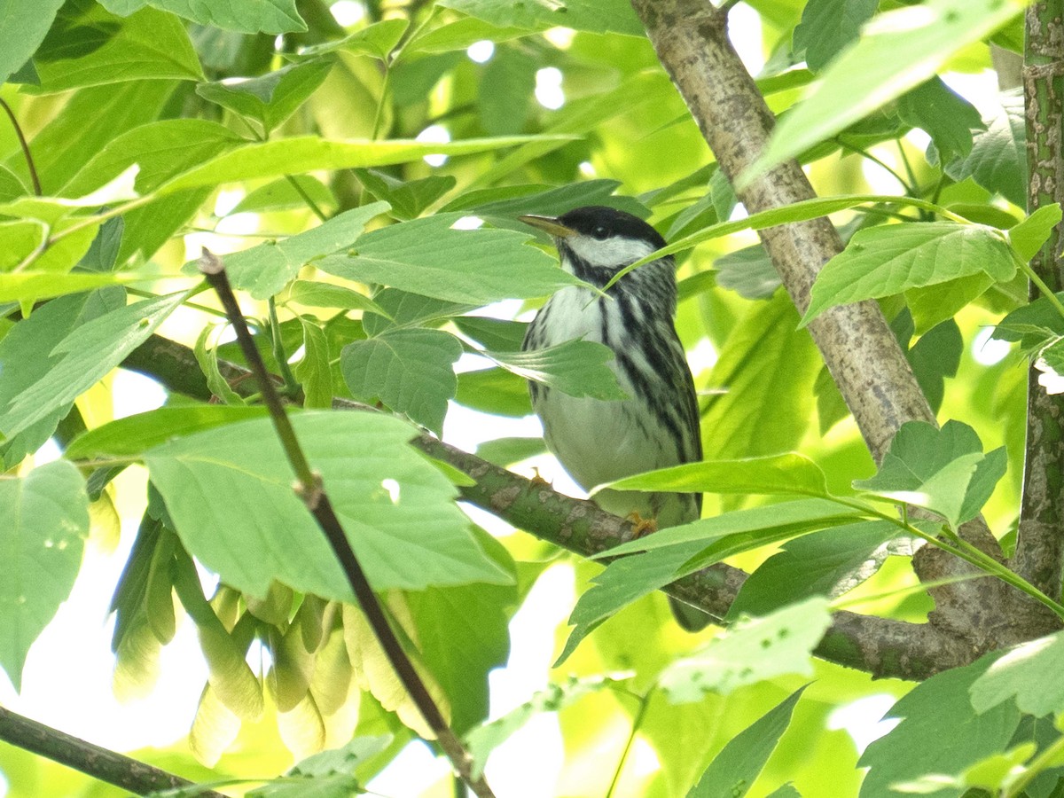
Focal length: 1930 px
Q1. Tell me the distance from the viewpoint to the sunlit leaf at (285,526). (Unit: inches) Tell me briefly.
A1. The depth of the sunlit leaf at (285,526) is 18.6 inches.

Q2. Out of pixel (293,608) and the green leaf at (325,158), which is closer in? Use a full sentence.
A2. Of the green leaf at (325,158) and pixel (293,608), the one nearer the lens is the green leaf at (325,158).

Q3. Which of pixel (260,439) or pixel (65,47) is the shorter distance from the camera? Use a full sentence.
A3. Of pixel (260,439) and pixel (65,47), the camera is closer to pixel (260,439).

